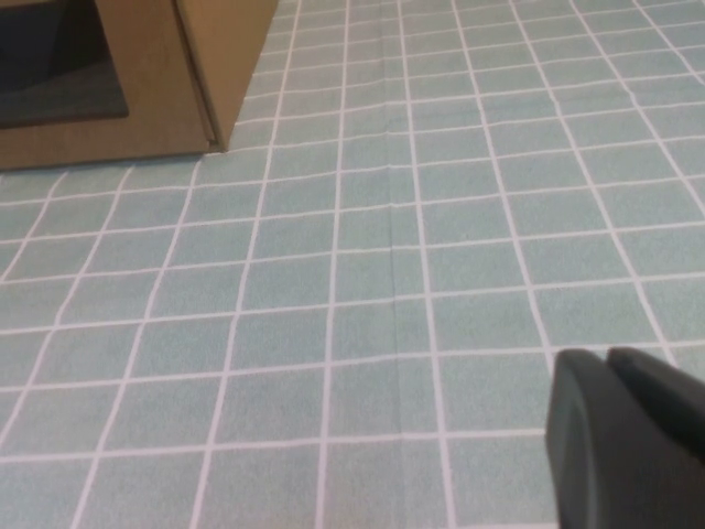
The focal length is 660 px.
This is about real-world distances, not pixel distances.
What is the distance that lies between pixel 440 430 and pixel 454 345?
46 millimetres

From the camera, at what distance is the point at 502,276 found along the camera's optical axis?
0.33m

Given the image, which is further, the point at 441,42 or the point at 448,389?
the point at 441,42

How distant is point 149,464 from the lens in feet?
0.90

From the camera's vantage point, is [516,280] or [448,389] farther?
[516,280]

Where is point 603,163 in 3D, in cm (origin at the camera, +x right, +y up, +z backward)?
(14.9, 6.3, -38.6)

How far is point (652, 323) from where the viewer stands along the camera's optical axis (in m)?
0.29

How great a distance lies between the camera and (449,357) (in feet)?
0.96

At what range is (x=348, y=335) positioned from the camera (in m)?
0.31

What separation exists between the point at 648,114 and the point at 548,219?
0.412 ft

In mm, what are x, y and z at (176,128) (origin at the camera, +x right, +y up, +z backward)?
(-110, 95, -439)

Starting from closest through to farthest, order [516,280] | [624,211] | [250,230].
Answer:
[516,280]
[624,211]
[250,230]

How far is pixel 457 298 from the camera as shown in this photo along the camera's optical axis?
0.32 m

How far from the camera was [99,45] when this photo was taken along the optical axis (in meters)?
0.41

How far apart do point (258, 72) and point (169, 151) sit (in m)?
0.14

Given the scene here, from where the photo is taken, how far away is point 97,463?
0.911 ft

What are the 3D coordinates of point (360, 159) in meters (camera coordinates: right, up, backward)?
(0.011, 0.073, -0.426)

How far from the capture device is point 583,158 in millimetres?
394

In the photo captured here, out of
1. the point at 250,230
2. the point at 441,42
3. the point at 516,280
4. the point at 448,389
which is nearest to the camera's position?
the point at 448,389

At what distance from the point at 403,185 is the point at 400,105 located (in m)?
0.10

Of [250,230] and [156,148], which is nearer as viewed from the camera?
[250,230]

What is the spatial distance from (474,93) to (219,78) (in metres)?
0.18

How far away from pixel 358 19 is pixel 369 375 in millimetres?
416
